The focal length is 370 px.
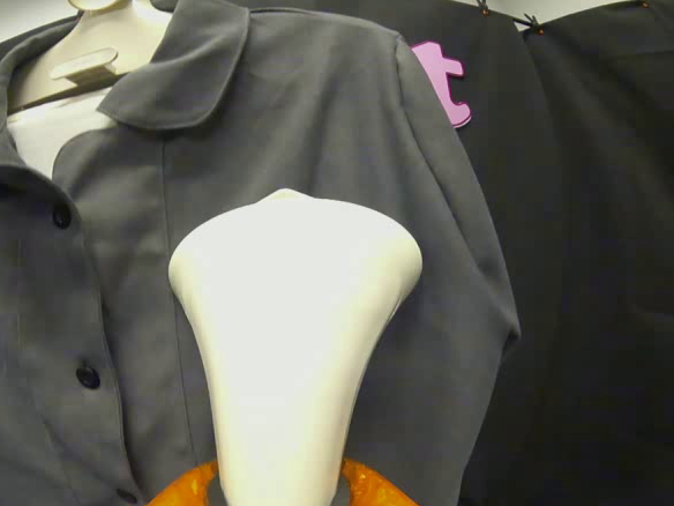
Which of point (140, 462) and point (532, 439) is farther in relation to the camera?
point (532, 439)

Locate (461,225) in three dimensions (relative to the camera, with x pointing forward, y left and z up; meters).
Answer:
(0.207, -0.072, 0.019)

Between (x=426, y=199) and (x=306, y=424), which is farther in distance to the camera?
(x=426, y=199)

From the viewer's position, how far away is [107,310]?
0.538ft

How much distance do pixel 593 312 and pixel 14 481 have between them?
1.221m

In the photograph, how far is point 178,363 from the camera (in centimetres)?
17.3

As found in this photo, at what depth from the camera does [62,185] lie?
0.157 meters

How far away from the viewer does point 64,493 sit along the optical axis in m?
0.147

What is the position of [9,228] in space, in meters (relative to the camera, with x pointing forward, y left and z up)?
(0.150, 0.183, 0.024)

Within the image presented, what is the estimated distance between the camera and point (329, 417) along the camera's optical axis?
0.350 ft

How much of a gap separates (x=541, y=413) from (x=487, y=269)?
1114 millimetres

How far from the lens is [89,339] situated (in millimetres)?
158

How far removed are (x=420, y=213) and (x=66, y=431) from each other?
0.831 ft

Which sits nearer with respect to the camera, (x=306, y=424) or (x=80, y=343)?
(x=306, y=424)

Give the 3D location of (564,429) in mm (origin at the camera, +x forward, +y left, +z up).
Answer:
(880, -764, -594)

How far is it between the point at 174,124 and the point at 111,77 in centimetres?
8.0

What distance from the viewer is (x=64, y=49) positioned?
178mm

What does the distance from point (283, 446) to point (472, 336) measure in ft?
0.458

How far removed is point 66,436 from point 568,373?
3.912 feet

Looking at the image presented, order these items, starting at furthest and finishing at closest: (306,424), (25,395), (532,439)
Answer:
(532,439) → (25,395) → (306,424)

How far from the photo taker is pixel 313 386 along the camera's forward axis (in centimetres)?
10.8

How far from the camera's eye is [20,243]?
0.495 ft

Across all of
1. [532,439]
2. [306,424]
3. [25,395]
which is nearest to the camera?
[306,424]
